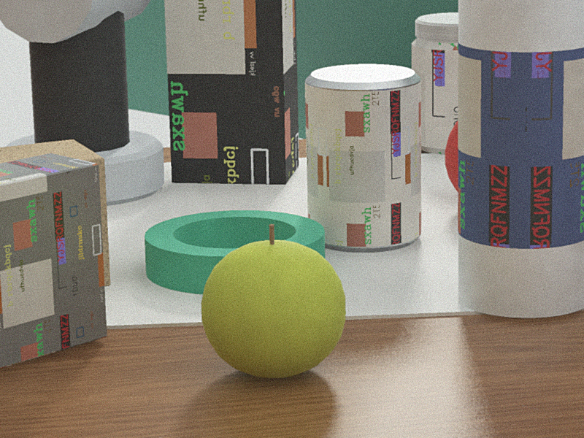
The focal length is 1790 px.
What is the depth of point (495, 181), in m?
0.99
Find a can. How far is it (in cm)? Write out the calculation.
Position in the image: (364, 156)
Edges: (363, 65), (363, 252)
Apparent size = 252 - 65 = 187 px
Actual size ~ 12.3 cm
Distance = focal length * actual size / apparent size = 1790 * 12.3 / 187 = 117.7 cm
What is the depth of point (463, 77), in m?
1.00
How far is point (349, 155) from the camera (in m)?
1.12
